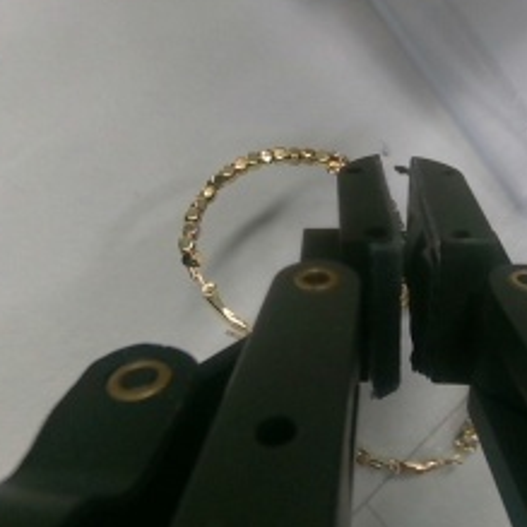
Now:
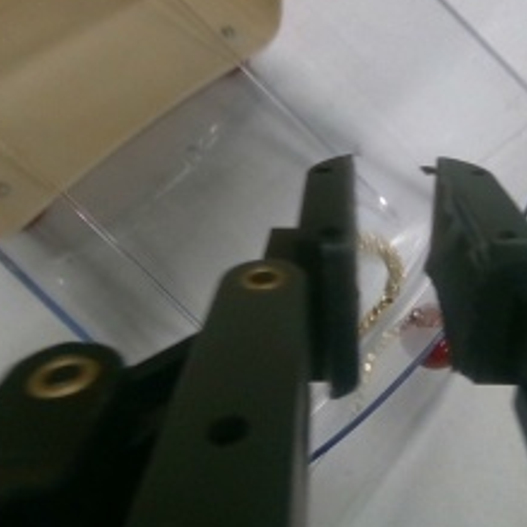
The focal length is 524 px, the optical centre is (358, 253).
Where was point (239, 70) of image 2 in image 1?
out of view
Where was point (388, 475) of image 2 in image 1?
out of view
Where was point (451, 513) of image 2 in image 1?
out of view
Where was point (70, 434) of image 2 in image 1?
on the gripper
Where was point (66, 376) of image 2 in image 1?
on the gripper
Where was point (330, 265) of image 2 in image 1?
on the gripper
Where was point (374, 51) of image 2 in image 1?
out of view
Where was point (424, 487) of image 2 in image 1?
out of view
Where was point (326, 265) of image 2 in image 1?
on the gripper
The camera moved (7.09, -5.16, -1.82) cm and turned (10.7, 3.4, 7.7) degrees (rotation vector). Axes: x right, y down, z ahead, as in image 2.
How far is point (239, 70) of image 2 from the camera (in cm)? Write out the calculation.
Match in image 1: out of view, so can't triangulate
Depth ≈ 20.9 cm
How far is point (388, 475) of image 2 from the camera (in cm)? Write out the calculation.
Match in image 1: out of view, so can't triangulate
Depth ≈ 15.6 cm
